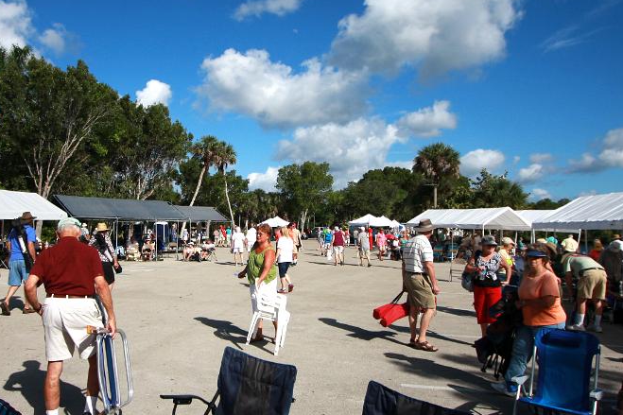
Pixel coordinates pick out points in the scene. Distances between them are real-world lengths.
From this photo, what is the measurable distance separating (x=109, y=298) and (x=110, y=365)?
56cm

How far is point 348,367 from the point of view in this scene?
6886mm

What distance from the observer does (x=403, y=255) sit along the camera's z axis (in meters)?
8.31

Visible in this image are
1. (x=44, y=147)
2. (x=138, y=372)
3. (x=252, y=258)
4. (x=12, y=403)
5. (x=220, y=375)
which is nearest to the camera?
(x=220, y=375)

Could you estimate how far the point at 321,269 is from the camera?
22519 mm

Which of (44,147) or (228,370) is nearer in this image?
(228,370)

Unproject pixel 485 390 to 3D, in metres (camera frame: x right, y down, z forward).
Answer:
(1.94, 2.09, 6.30)

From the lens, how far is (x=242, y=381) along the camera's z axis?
3.71 metres

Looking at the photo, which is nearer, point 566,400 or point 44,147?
point 566,400

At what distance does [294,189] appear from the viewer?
72.0m

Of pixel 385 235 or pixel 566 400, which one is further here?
pixel 385 235

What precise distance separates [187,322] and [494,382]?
16.7 feet

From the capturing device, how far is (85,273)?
163 inches

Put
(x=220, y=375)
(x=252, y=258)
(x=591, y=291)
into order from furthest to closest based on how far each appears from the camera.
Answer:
(x=591, y=291) → (x=252, y=258) → (x=220, y=375)

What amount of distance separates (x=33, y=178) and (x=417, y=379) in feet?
100

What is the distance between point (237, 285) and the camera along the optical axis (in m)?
15.4

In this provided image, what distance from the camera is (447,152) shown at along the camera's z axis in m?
56.6

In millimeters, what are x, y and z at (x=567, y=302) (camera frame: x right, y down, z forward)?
(6354, 2409, 14327)

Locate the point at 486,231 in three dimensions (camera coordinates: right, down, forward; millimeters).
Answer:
(10992, 1569, 35861)

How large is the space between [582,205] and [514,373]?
1416 cm

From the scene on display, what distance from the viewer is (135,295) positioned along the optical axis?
12506mm

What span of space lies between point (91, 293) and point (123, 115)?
37.1 meters

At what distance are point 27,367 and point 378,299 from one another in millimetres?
9229
